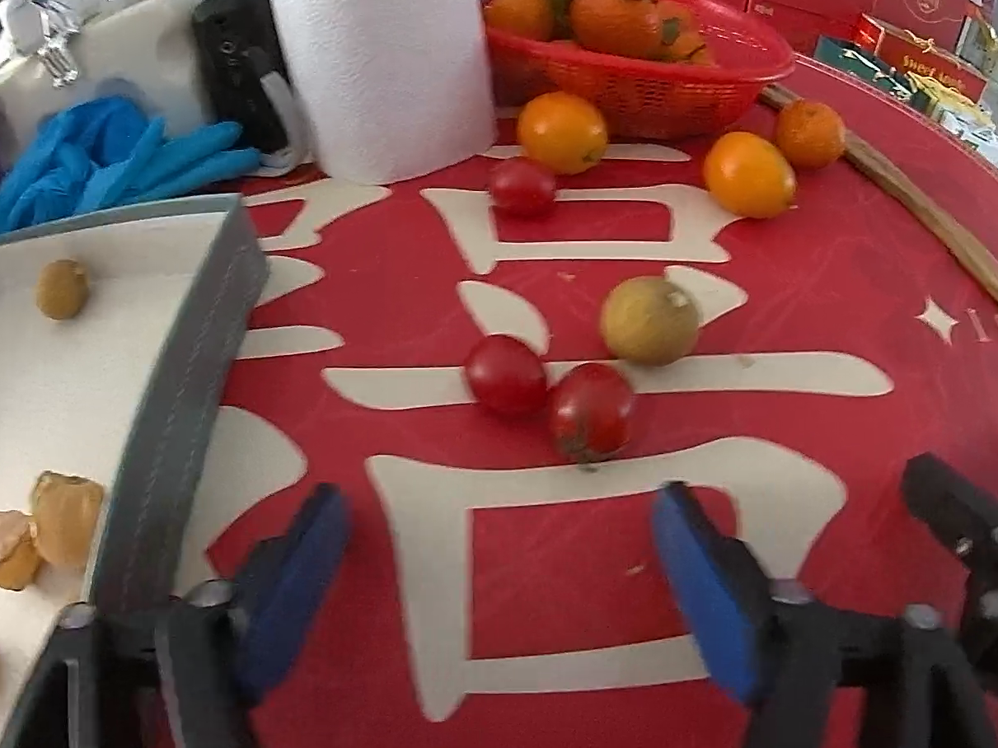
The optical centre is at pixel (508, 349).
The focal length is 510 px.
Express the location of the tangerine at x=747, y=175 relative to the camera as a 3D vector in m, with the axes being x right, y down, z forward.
(0.093, -0.069, 0.164)
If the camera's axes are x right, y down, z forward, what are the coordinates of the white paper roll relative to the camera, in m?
(-0.041, -0.113, 0.146)
